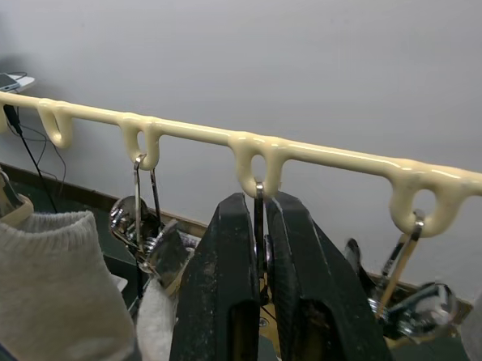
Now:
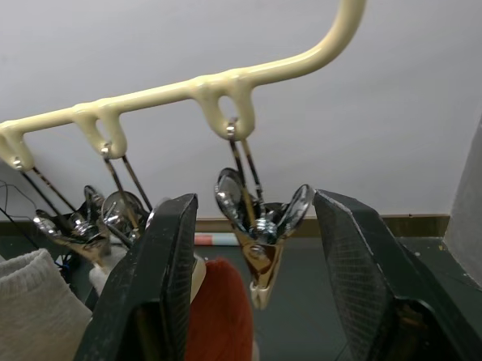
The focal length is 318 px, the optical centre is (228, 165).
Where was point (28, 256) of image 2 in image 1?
[75, 215]
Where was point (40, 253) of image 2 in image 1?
[86, 216]
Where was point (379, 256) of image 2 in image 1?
on the gripper
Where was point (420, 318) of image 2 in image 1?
on the gripper
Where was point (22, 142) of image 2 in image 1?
moved
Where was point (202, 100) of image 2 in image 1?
moved
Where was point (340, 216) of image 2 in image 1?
on the gripper
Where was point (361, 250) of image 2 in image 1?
on the gripper
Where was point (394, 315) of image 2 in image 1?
on the gripper
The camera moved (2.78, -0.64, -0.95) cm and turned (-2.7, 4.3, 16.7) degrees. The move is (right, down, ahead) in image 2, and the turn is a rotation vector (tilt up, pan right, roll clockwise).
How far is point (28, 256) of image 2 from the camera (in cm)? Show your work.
Same point in image 1: (75, 215)
Lens distortion: small
Corrected for the turn = (75, 215) rotated by (2.7, -4.3, -16.7) degrees = (66, 248)
Parallax in x = 66 - 28 = 38 px
Pixels from centre = 66 - 228 = -162 px
Depth = (focal length * move right - pixels from centre * move ahead) / parallax = (318 * 2.78 - (-162) * (-0.95)) / 38 = (884.04 - 153.9) / 38 = 730.14 / 38 = 19.2 cm
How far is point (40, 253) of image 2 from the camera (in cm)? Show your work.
Same point in image 1: (86, 216)
Lens distortion: small
Corrected for the turn = (86, 216) rotated by (2.7, -4.3, -16.7) degrees = (78, 245)
Parallax in x = 78 - 40 = 38 px
Pixels from centre = 78 - 228 = -150 px
Depth = (focal length * move right - pixels from centre * move ahead) / parallax = (318 * 2.78 - (-150) * (-0.95)) / 38 = (884.04 - 142.5) / 38 = 741.54 / 38 = 19.5 cm
